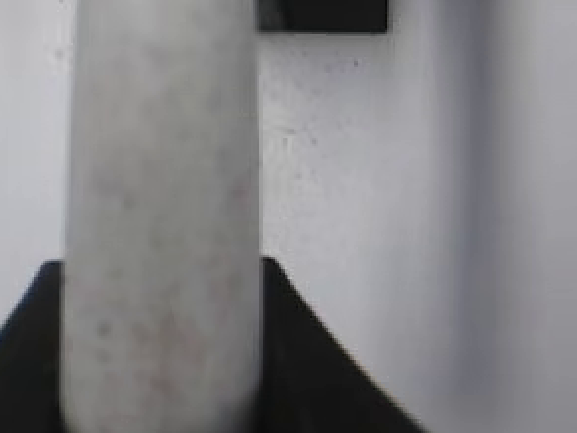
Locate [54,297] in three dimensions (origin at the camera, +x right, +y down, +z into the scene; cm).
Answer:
(-2.6, 0.9, 10.7)

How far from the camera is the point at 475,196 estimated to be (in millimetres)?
283

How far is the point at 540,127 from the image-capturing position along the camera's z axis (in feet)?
0.921

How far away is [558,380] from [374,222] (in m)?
0.066

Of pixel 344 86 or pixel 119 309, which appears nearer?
pixel 119 309

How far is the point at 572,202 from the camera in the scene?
28.2 cm

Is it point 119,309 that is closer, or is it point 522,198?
point 119,309

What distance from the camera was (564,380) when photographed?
0.939ft

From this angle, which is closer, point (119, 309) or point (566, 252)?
point (119, 309)

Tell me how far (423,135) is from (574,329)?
0.220ft

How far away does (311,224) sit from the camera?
285mm

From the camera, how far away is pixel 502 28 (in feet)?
0.914

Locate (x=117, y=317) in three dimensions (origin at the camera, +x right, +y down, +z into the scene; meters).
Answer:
(-0.015, 0.009, 0.086)

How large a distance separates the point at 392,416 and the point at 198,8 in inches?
1.53

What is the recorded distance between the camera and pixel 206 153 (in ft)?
0.279

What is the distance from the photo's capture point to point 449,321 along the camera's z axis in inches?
11.26

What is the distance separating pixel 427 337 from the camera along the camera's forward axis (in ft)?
0.940

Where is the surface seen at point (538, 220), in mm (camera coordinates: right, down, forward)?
(69, 1, 283)

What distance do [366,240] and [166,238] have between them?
0.666 feet

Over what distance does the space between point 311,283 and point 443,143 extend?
2.17 inches

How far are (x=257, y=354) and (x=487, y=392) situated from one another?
204 mm
